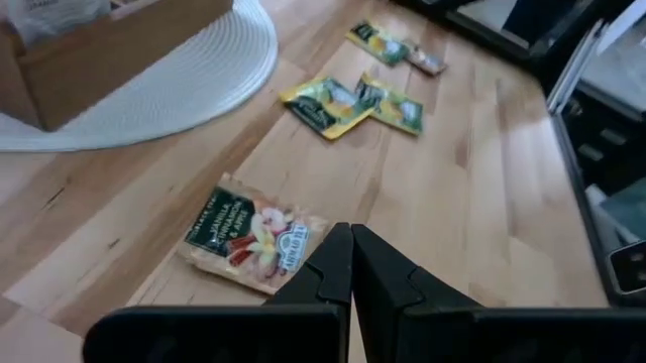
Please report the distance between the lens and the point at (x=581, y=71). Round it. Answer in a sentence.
The camera is 51 centimetres from the point at (x=581, y=71).
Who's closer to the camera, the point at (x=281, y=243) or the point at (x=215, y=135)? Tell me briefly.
Closer: the point at (x=281, y=243)
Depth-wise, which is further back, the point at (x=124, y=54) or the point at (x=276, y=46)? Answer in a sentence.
It would be the point at (x=276, y=46).
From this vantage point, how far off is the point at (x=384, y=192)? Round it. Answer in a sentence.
It's about 26 centimetres away.
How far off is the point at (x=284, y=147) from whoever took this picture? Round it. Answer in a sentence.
I'd estimate 25 centimetres.
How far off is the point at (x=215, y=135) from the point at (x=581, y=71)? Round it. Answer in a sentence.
The distance is about 57 centimetres.
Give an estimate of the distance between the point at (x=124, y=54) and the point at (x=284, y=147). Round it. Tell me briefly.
roughly 13 centimetres
